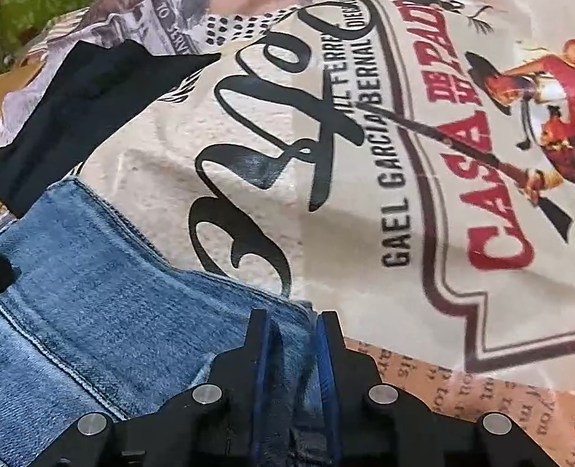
Q1. Find the distance between point (261, 264) and point (473, 290). Use centimetres. Round it. Digits only.
A1. 10

Q2. If you measured from the camera, would point (182, 240) or point (515, 266) be closer?
A2. point (515, 266)

Q3. Estimate the camera's range to point (166, 427). Use centimetres. Round it. Digits only.
A3. 7

Q4. What's the distance from my viewpoint to point (209, 87) (centimetres)? Round it. Digits only.
A4. 20

Q5. Between point (261, 264) and point (373, 31), which is nearer the lens?
A5. point (261, 264)

